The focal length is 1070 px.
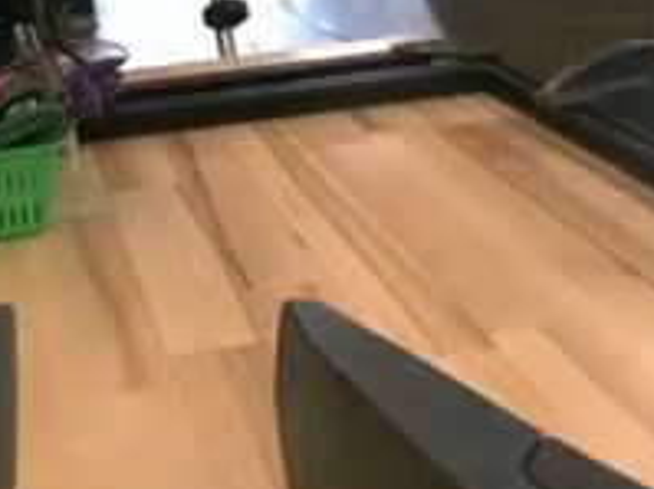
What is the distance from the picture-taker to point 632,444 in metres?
0.434

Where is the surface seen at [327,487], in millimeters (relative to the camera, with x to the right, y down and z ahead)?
(0, 21, 96)

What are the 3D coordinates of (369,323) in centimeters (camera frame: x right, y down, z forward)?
(1.7, 3.5, 51.1)

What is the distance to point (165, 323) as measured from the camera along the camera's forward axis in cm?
50.7

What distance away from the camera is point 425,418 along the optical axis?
0.277ft

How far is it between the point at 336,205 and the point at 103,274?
5.91 inches

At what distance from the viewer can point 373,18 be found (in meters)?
4.375

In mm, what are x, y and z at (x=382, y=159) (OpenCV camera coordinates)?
(32, -54, 702)

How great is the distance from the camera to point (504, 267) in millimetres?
565

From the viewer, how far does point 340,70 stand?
847 mm

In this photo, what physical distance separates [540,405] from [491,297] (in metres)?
0.091

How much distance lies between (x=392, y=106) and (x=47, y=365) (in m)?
0.402

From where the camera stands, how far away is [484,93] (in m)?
0.826

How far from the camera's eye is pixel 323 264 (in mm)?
567

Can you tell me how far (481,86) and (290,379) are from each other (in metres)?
0.742

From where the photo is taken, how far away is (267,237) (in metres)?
0.597

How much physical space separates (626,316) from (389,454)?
45.5cm

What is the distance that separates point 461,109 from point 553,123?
70 millimetres
